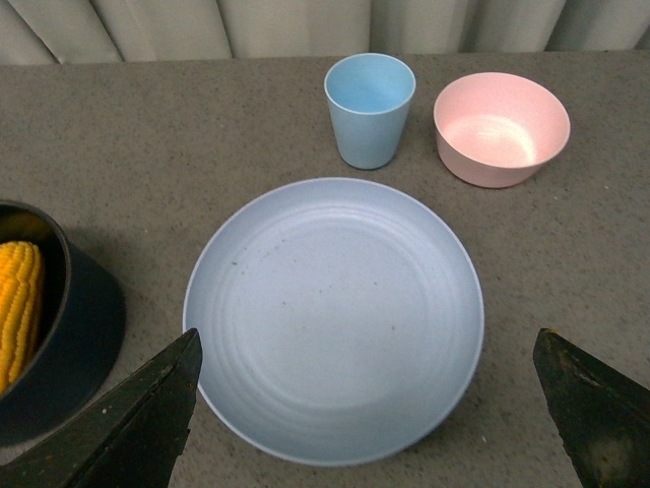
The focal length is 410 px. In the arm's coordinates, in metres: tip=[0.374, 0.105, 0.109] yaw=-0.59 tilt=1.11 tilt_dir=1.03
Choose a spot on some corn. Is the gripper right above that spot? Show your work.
Corn: at (21, 261)
Spot straight below the gripper: (364, 446)
Error right in the image: about -0.269 m
Error up in the image: about 0.128 m
Image right, in the arm's axes = (cos(yaw), sin(yaw)) = (cos(-0.59), sin(-0.59)) = (0.831, -0.556)
Image up, in the arm's axes = (-sin(yaw), cos(yaw)) = (0.556, 0.831)
Move = error right * image right + error up * image up = -0.269 * (0.831, -0.556) + 0.128 * (0.556, 0.831) = (-0.152, 0.256) m
New position = tip + move = (0.374, 0.105) + (-0.152, 0.256) = (0.222, 0.361) m
Distance to move = sqrt((-0.152)^2 + 0.256^2) = 0.298 m
Lined up (within 0.02 m)? 0.298 >= 0.02, so no
